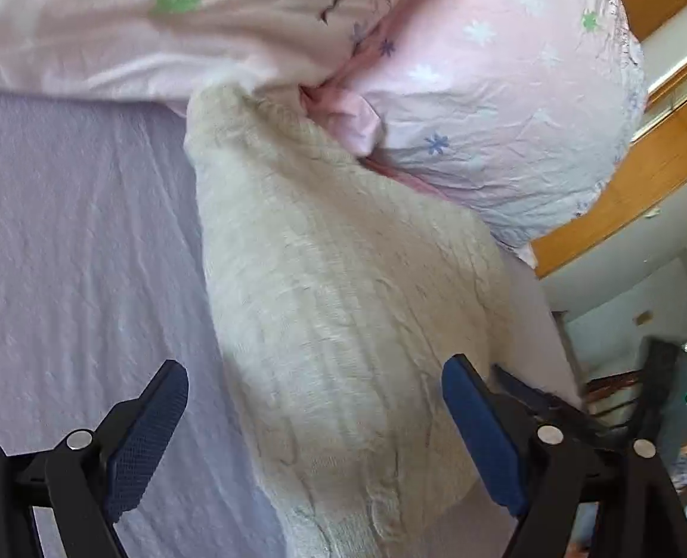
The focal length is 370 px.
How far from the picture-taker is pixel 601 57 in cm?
24.2

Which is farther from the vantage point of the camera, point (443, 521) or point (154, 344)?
point (443, 521)

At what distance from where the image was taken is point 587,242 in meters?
1.52

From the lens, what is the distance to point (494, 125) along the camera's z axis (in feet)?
0.95

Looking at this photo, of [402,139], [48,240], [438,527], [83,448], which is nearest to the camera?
[83,448]

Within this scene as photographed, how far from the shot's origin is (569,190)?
1.293 feet

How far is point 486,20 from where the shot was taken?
21.7 centimetres

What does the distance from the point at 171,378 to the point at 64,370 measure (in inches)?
1.99

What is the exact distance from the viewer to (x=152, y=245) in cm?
15.0

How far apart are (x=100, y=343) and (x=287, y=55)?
18.5cm

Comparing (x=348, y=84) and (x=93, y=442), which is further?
(x=348, y=84)

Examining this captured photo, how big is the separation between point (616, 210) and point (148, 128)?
1919 mm

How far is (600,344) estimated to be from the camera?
304.5 cm

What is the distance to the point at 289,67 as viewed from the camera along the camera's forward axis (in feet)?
0.64

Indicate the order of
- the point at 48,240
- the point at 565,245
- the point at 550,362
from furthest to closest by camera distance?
1. the point at 565,245
2. the point at 550,362
3. the point at 48,240

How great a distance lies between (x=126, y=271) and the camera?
136 mm

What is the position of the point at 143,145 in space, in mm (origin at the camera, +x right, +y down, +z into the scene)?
(-106, -71, 166)

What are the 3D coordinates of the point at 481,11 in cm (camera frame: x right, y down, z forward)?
(11.1, -20.3, 21.3)

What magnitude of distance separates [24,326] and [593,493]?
0.600 ft

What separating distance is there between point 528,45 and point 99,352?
0.35 metres

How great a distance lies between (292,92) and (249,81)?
0.04 m

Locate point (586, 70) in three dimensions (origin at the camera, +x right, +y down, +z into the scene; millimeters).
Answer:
(236, -193, 250)

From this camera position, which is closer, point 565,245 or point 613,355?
point 565,245
